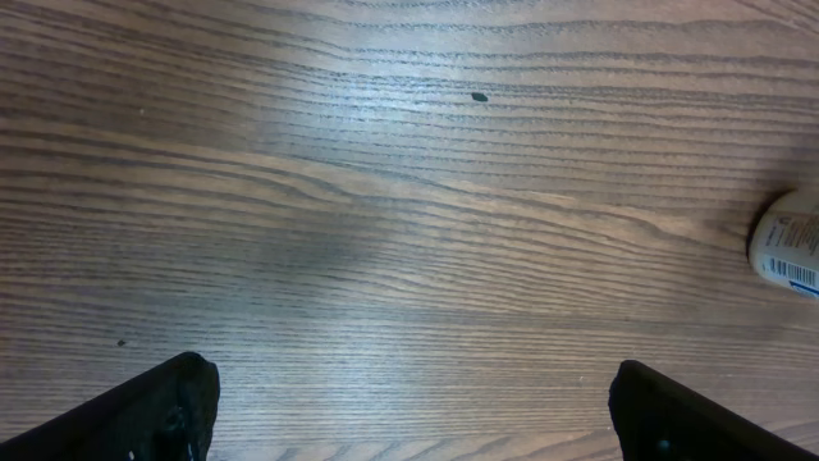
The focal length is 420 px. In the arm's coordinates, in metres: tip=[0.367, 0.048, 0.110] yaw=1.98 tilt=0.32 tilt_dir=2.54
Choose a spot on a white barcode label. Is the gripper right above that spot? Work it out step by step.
White barcode label: pixel (786, 269)
Where the gripper would land: (345, 232)
Error right in the picture ≈ 0.277 m
Error up in the picture ≈ -0.035 m
Picture right, in the arm's axes = (cos(yaw), sin(yaw)) = (cos(1.98), sin(1.98)) = (-0.398, 0.917)
Picture up, in the arm's axes = (-sin(yaw), cos(yaw)) = (-0.917, -0.398)
Move = error right × picture right + error up × picture up = 0.277 × (-0.398, 0.917) + (-0.035) × (-0.917, -0.398) = (-0.078, 0.268) m
New position = tip + move = (0.367, 0.048) + (-0.078, 0.268) = (0.289, 0.316) m
Length of the move = √((-0.078)² + 0.268²) = 0.279 m
Lined up (within 0.02 m)? 0.279 ≥ 0.02, so no
